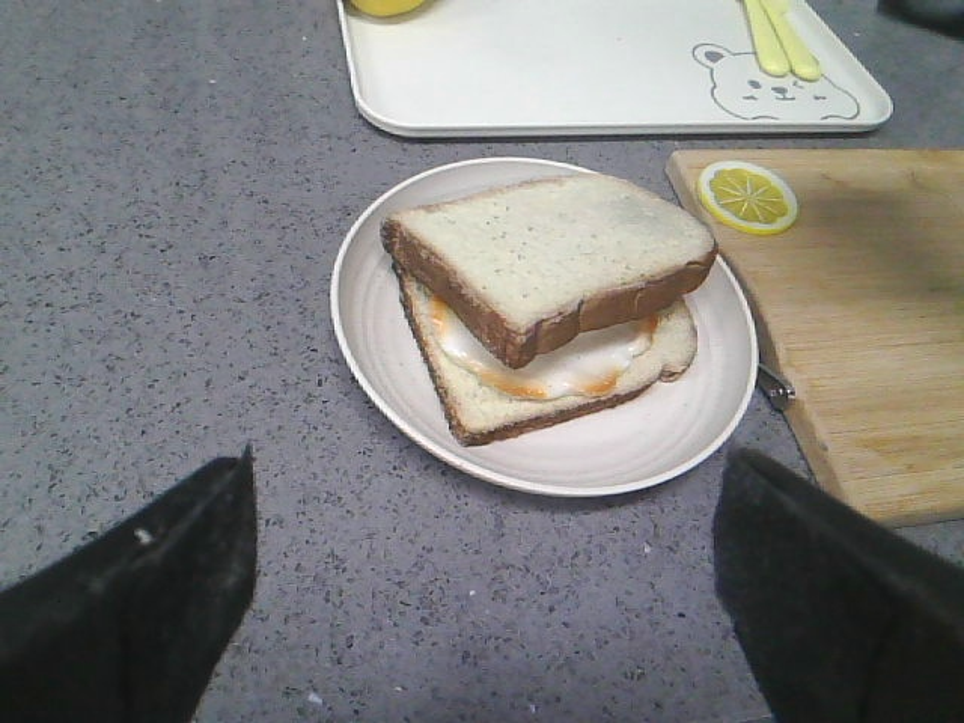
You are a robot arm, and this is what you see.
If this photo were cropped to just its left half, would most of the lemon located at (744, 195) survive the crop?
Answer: No
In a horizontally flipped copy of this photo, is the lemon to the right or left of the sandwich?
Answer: Left
